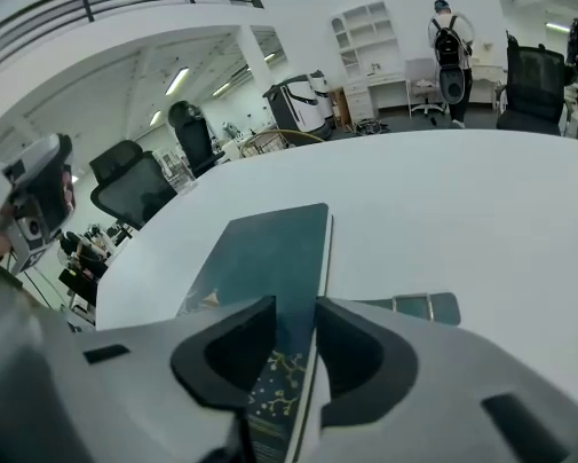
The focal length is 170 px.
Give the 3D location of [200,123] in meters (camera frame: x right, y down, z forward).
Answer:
(-0.689, -0.816, 1.088)

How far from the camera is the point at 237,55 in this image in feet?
10.677

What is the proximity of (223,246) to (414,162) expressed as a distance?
0.268m

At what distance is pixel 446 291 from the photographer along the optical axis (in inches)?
3.38

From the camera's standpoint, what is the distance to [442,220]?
120 mm

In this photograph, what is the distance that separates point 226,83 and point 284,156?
22.119 ft

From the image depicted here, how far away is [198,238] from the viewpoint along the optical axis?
0.266 metres

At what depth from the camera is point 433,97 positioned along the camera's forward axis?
170.0 centimetres

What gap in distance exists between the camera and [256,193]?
297 millimetres

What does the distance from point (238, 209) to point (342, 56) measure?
11.239 ft

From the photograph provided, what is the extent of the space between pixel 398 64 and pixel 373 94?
0.666 meters

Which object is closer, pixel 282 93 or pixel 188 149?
pixel 188 149

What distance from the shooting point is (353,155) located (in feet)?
0.849

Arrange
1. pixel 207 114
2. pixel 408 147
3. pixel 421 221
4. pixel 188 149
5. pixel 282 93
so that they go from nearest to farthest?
pixel 421 221 → pixel 408 147 → pixel 188 149 → pixel 282 93 → pixel 207 114

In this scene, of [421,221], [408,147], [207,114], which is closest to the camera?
[421,221]

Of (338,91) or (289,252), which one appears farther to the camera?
(338,91)

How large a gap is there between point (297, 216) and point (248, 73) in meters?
6.839

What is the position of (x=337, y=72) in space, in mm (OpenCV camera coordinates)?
(843, -2773, 2227)

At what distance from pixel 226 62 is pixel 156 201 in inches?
206.66

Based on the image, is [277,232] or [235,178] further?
[235,178]

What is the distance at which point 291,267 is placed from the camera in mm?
141

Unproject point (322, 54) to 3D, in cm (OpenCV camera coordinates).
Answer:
(57.3, -309.1, 208.2)

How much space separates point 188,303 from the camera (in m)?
0.155
